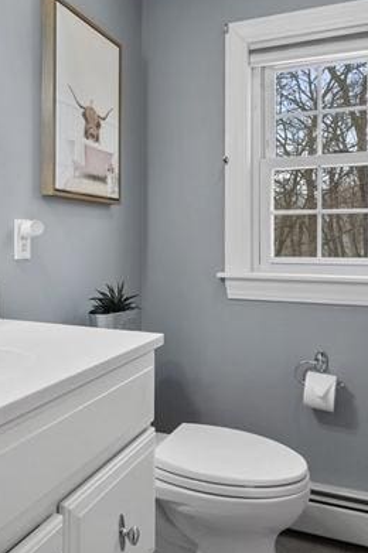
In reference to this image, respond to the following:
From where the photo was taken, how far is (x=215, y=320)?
2312 millimetres

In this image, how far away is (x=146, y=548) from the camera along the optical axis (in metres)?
1.21

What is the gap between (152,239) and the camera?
7.85 ft

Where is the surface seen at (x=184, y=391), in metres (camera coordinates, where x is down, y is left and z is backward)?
(0.50, 0.01, -2.38)

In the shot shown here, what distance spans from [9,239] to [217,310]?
3.53ft

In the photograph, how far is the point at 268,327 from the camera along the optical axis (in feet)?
7.35

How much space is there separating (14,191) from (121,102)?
776 millimetres

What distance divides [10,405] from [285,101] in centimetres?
193

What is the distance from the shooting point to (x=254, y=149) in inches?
88.8

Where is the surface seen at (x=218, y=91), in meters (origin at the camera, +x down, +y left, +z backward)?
(-0.81, -0.15, -2.24)

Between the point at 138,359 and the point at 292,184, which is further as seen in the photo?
the point at 292,184

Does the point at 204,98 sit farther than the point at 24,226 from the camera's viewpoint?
Yes

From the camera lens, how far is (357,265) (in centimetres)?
217

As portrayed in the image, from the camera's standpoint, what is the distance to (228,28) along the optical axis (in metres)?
2.19

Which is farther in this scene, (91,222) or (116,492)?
(91,222)

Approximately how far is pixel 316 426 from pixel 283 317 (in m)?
0.44

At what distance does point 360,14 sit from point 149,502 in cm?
188

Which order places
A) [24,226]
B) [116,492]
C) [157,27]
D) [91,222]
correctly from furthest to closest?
1. [157,27]
2. [91,222]
3. [24,226]
4. [116,492]

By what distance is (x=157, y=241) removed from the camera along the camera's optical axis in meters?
2.39

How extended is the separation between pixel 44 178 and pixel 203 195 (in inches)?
33.9

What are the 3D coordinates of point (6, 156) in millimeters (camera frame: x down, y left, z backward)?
(-352, 518, -1453)

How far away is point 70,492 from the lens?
0.89 metres

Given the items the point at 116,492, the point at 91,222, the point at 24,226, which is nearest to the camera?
the point at 116,492
